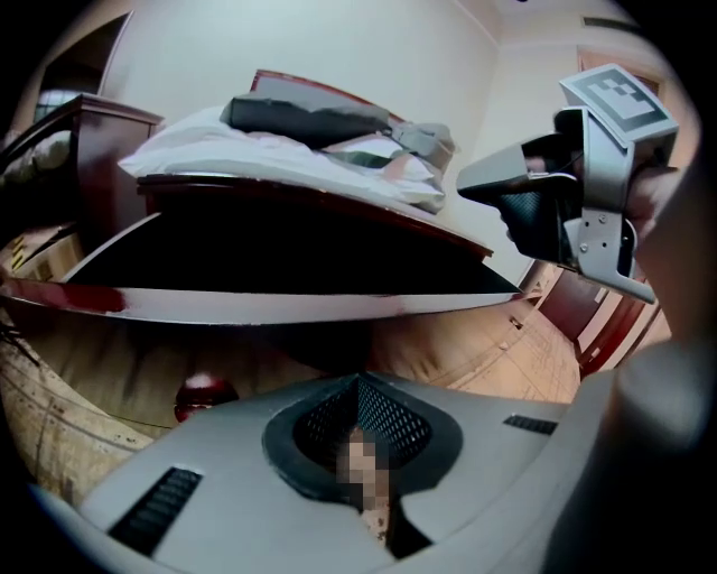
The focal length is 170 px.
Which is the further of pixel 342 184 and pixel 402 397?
pixel 342 184

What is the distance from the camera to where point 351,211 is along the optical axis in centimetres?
26.9

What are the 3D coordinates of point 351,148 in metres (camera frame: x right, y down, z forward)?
(-0.004, -0.377, 0.397)

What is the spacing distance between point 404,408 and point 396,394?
0.011m

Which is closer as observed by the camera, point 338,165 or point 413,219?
point 413,219

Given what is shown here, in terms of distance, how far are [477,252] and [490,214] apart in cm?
68.7

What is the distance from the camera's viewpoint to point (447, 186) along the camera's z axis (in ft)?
3.254

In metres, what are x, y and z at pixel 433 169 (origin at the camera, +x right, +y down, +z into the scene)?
(0.310, -0.444, 0.548)

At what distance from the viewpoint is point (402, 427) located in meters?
0.064

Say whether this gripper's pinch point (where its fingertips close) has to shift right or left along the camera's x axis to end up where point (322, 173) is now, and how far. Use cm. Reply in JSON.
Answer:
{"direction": "left", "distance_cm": 7.1}

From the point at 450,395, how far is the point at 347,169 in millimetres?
455

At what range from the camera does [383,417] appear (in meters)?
0.076

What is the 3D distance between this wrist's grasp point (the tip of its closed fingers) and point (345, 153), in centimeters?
46.2

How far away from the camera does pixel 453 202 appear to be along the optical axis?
3.552ft

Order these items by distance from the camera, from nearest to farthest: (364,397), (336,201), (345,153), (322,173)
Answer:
(364,397), (336,201), (322,173), (345,153)

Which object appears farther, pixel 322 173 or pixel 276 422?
pixel 322 173

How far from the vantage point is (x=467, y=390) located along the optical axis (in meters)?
0.516

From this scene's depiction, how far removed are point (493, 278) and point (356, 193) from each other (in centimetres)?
49.7

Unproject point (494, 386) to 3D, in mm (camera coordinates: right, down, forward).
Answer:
(621, 447, 549)

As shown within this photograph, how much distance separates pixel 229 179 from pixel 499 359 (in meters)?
1.231

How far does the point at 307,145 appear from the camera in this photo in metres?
0.395

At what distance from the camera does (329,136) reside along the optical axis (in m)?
0.381

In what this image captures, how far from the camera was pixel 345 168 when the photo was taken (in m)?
0.368

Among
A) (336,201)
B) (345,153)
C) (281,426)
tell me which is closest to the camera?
(281,426)

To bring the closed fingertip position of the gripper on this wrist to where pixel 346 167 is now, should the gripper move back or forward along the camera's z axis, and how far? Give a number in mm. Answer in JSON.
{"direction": "forward", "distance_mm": 259}

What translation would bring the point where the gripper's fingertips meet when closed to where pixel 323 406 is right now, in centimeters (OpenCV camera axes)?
(-2.2, 0.6, -3.8)

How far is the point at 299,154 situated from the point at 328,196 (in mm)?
207
